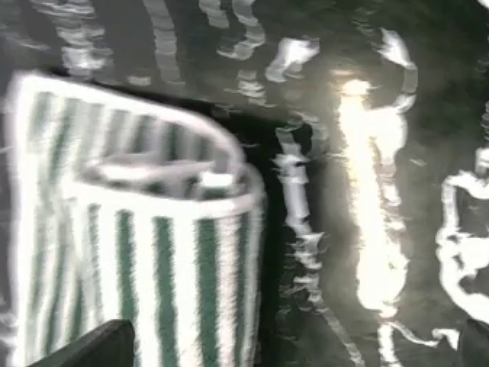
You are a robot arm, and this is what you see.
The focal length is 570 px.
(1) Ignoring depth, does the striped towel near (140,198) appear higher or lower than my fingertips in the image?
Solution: higher
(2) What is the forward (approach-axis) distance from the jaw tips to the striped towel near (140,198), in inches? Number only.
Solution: 3.0
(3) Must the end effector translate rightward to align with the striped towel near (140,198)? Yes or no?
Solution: no
